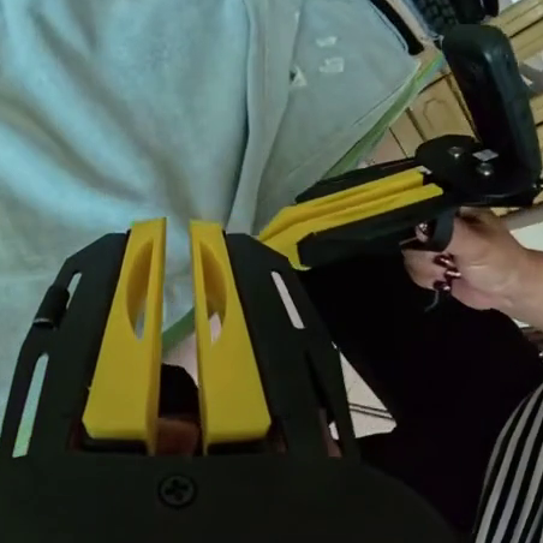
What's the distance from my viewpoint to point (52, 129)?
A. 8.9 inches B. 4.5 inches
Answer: A.
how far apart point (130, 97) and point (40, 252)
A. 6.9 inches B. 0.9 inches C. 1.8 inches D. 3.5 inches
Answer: A.
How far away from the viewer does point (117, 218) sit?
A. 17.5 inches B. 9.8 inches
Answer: B.
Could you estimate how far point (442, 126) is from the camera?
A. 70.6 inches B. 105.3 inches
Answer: A.
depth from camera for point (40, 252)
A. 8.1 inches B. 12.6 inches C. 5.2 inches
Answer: A.
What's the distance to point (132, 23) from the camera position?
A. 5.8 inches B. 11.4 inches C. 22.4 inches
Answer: B.
